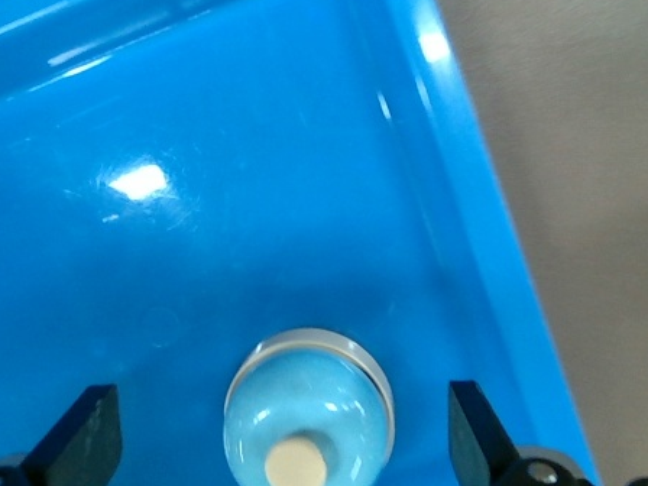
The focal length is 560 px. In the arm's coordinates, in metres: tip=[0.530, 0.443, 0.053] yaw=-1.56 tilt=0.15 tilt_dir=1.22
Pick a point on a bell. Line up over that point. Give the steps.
Bell: pixel (308, 423)
Spot straight below the gripper: (297, 363)
Gap right in the image ≈ 0.006 m
Gap up in the image ≈ -0.015 m
Image right, in the arm's axes = (cos(yaw), sin(yaw)) = (cos(-1.56), sin(-1.56)) = (0.011, -1.000)
Image up, in the arm's axes = (-sin(yaw), cos(yaw)) = (1.000, 0.011)
Move = gap right × image right + gap up × image up = 0.006 × (0.011, -1.000) + (-0.015) × (1.000, 0.011) = (-0.015, -0.006) m
New position = tip + move = (0.530, 0.443) + (-0.015, -0.006) = (0.515, 0.437) m
Length of the move = √((-0.015)² + (-0.006)²) = 0.016 m
Lined up to begin with (within 0.02 m)? 0.016 < 0.02, so yes
